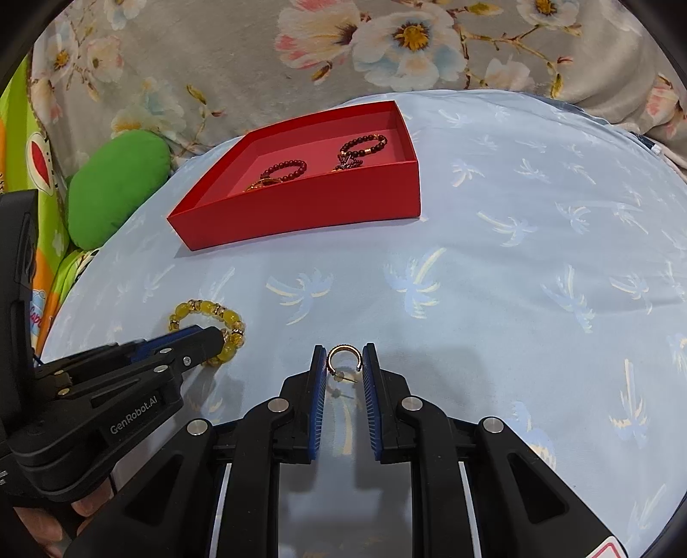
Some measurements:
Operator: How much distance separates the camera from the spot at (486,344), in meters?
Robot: Maybe 0.127m.
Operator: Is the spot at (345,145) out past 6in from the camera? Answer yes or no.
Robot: Yes
